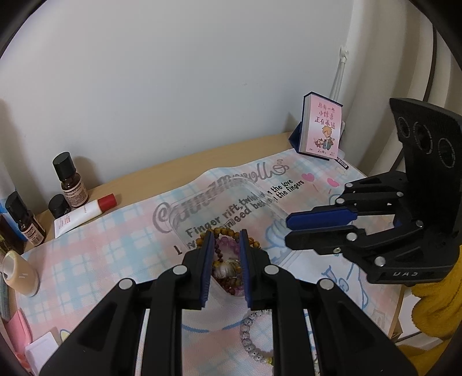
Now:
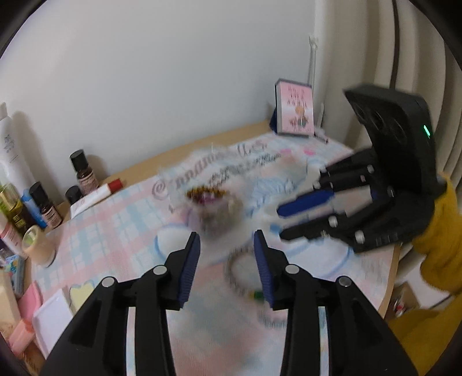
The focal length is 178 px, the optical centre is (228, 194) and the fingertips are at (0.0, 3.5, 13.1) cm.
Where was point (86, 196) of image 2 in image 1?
[72, 212]
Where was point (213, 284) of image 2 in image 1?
[228, 351]
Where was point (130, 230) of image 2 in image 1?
[126, 272]
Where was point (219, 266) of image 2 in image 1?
[234, 331]
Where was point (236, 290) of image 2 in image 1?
[254, 357]
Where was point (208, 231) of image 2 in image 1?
[219, 283]
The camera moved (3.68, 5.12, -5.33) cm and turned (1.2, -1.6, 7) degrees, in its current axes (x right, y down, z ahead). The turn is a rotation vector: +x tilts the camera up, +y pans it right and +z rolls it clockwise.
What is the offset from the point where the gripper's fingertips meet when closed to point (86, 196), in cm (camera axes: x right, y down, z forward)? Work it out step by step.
Same point in image 1: (72, 212)
Lens distortion: too large to triangulate
Depth ≈ 23.4 cm
Right of the camera ≈ -24.4 cm
Down from the camera ≈ 0.4 cm
From the fingertips = (right, down, depth) − fingertips = (-24.4, 0.4, 23.4) − (0.0, 3.5, 13.1) = (-24.4, -3.1, 10.3) cm
Would closing now pinch that exact spot? no
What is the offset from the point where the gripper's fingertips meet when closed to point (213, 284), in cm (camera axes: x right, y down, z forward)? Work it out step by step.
Same point in image 1: (228, 351)
Lens distortion: too large to triangulate
Depth ≈ 16.5 cm
Right of the camera ≈ -1.5 cm
Down from the camera ≈ 9.1 cm
From the fingertips = (right, down, depth) − fingertips = (-1.5, 9.1, 16.5) − (0.0, 3.5, 13.1) = (-1.5, 5.6, 3.4) cm
Would closing now pinch that exact spot? no
